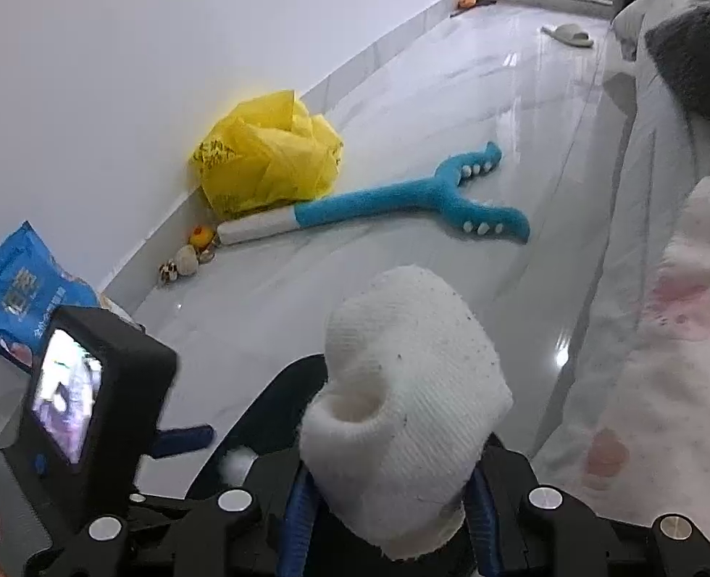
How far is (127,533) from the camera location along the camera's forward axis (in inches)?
2.52

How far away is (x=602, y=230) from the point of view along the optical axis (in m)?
0.759

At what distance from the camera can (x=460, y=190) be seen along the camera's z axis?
904mm

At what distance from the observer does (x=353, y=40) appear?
1237 millimetres

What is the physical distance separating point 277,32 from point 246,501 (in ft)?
3.792

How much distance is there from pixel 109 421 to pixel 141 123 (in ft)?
2.708

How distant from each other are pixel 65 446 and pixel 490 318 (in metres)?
0.650

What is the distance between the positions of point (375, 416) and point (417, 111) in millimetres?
1184

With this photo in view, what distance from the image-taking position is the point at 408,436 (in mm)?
82

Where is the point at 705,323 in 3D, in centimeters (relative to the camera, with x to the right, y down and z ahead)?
(16.6, 1.6, 16.4)

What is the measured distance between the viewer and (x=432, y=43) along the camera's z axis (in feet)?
4.815

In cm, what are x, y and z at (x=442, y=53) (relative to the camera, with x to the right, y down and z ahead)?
(29.2, -83.0, 139.2)

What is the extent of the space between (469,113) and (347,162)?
362mm

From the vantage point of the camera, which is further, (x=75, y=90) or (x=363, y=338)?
(x=75, y=90)

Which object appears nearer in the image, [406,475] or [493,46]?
[406,475]

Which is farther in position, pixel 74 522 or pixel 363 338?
pixel 74 522

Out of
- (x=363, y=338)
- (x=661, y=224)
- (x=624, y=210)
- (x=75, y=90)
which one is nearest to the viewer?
(x=363, y=338)

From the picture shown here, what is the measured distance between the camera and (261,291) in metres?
0.840

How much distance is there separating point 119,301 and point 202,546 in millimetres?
922

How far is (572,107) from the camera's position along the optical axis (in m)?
1.044

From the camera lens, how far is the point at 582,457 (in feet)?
0.628

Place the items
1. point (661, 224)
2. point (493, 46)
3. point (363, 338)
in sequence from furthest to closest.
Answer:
point (493, 46) → point (661, 224) → point (363, 338)

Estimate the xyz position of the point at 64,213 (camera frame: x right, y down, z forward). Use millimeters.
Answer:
(-552, -143, 706)
